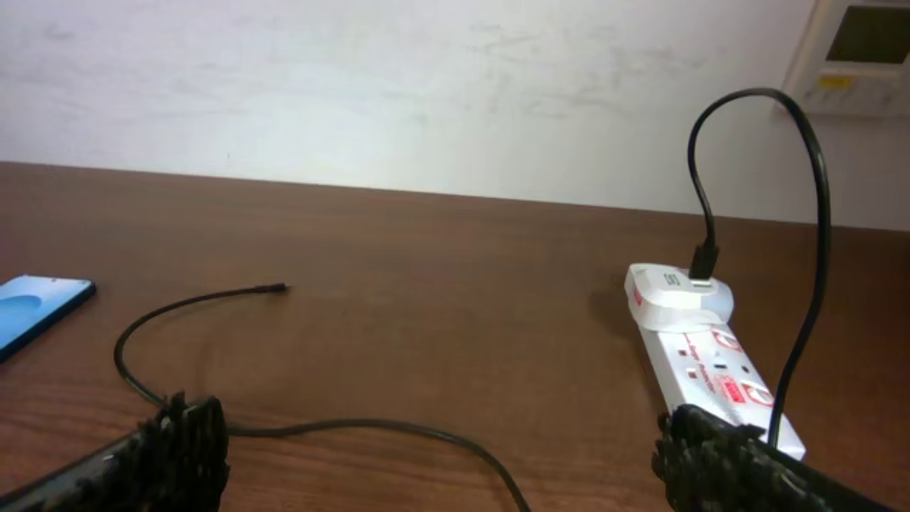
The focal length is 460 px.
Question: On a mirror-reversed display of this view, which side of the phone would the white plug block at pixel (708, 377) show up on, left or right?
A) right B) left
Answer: B

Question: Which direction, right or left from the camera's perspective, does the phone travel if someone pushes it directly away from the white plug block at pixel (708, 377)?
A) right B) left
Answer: B

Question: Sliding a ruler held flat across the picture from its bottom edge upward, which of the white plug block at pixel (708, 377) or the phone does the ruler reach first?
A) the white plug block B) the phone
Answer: A

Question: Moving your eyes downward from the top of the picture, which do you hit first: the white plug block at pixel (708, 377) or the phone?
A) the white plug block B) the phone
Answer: B

